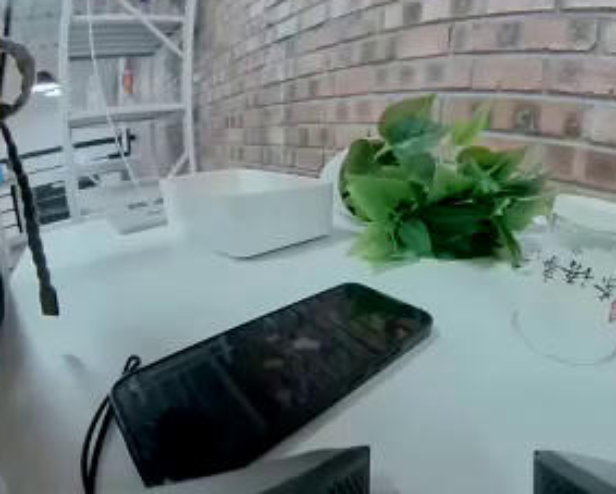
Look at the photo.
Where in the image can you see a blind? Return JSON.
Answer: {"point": null}
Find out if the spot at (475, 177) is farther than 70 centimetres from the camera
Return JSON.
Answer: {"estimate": false}
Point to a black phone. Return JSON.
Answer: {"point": [262, 379]}
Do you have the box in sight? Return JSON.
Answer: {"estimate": true}
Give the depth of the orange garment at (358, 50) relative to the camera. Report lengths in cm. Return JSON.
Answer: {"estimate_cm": null}
